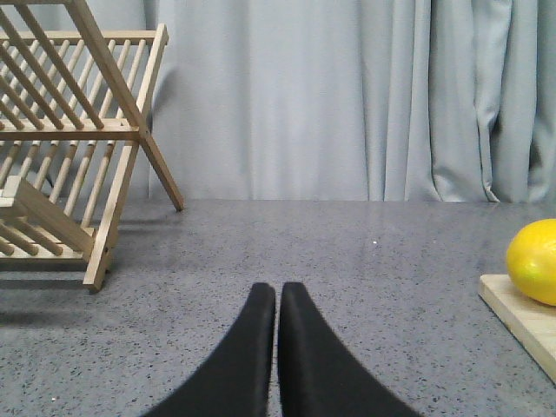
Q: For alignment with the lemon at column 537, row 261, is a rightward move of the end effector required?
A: yes
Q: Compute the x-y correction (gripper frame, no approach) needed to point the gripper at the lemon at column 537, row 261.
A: right: 7.5 inches, down: 3.4 inches
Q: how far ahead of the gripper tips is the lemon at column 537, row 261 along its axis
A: 6.9 inches
